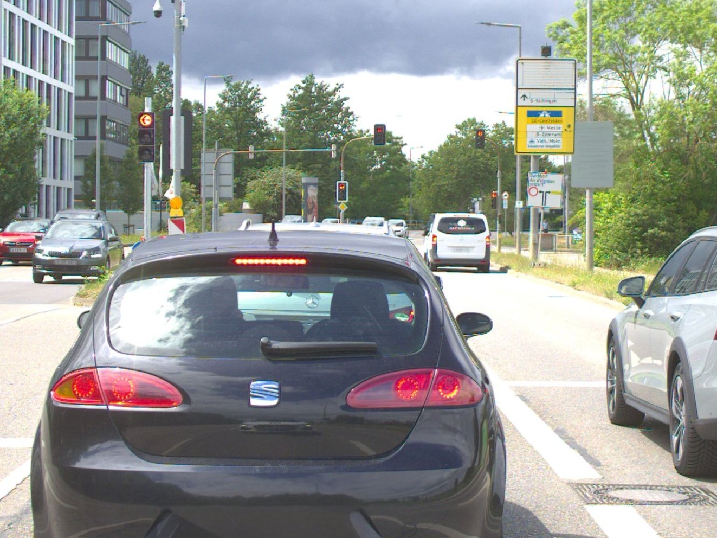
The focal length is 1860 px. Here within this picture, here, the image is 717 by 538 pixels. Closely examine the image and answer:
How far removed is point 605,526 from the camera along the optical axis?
9.24 metres

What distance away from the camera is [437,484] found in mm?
6350

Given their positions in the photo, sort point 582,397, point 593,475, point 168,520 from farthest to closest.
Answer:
point 582,397, point 593,475, point 168,520

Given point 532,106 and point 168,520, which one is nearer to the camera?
point 168,520

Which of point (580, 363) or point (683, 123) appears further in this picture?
point (683, 123)

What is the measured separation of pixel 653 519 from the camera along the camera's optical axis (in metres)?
9.49

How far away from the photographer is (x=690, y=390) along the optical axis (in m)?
11.2

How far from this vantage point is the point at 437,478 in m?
6.31

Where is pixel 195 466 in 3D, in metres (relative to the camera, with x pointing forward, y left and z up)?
(6.29, 0.55, -0.66)

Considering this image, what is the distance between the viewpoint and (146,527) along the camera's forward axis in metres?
6.28

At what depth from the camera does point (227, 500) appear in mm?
6295

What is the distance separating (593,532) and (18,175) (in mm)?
52895

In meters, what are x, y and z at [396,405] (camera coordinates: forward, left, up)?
(6.42, -0.13, -0.47)

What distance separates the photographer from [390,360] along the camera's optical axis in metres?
6.87

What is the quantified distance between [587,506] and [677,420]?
2.06m

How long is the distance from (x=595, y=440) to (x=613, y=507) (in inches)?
122

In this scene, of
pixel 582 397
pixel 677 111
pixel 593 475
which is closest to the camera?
pixel 593 475

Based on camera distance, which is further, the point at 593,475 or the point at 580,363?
the point at 580,363

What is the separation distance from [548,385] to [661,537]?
8353mm

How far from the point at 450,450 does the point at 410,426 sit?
16cm

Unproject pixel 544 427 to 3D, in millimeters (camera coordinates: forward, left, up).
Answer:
(13806, -1385, -1164)

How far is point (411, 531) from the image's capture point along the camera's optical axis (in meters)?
6.26

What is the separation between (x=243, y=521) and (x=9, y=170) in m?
56.4
